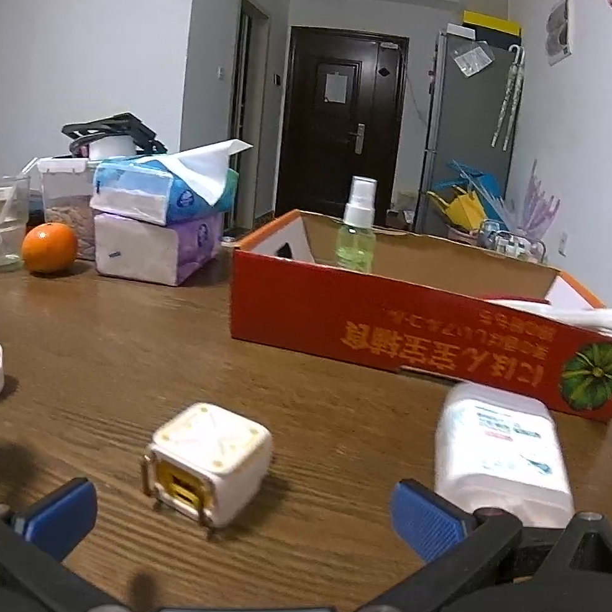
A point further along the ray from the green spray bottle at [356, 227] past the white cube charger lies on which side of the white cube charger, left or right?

left

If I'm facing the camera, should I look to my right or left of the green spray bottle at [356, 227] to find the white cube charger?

right

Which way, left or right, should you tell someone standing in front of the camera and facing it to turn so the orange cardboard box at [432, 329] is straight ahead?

left

